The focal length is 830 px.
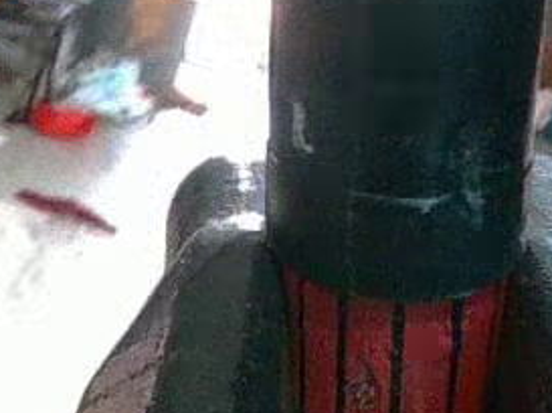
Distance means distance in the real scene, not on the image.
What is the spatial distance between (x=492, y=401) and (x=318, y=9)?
0.040m

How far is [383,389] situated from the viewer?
0.074 m

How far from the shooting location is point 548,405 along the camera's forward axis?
6.3 centimetres

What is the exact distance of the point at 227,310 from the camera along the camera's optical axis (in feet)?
0.231

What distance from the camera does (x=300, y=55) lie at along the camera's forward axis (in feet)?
0.215

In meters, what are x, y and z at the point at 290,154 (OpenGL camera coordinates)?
(0.001, 0.004, -0.069)

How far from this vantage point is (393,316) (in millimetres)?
69

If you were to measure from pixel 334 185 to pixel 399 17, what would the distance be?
1.5 centimetres

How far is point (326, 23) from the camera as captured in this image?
0.063m

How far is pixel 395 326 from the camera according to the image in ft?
0.229

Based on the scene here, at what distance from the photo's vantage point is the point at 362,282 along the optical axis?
0.069 metres

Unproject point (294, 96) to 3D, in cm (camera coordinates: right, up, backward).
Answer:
(0.2, 0.9, -6.7)

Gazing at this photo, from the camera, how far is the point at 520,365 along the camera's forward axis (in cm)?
7.0

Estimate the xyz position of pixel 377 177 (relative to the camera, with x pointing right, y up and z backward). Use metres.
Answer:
(0.008, 0.002, -0.065)
